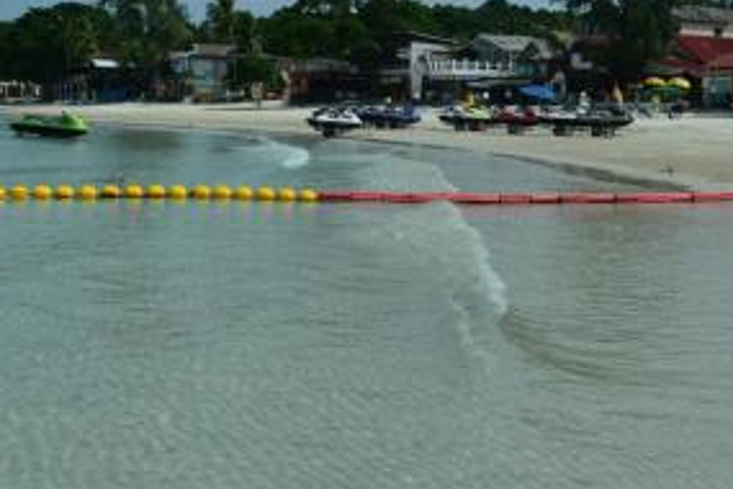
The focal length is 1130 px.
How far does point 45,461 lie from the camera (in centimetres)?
701

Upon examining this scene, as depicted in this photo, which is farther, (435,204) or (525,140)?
(525,140)

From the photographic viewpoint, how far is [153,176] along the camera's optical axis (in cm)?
3303

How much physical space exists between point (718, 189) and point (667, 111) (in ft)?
153

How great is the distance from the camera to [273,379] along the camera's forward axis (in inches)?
351

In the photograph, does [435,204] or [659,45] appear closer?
[435,204]

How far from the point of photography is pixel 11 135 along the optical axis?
64.7 meters

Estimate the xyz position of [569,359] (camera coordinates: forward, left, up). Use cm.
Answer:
(936, -170, -95)

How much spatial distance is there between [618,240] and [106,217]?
382 inches

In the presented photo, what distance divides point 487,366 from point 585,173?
25261mm

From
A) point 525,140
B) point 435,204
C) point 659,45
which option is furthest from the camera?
point 659,45

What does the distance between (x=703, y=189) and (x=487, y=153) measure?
17.9m

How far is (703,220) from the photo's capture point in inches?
807

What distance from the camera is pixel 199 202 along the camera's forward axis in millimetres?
24992

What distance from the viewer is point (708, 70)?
251 feet

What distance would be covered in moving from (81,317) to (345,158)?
30908 millimetres

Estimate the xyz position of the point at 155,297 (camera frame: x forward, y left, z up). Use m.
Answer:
(12.86, 2.33, -0.58)

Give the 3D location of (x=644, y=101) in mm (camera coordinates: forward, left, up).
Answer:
(76581, -19179, 9857)

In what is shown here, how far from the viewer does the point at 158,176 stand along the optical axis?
3302 cm

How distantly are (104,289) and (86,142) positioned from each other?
4340 cm

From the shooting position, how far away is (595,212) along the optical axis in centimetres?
2200

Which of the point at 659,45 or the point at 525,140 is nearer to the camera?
the point at 525,140

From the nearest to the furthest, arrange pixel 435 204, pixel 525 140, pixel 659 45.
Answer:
1. pixel 435 204
2. pixel 525 140
3. pixel 659 45
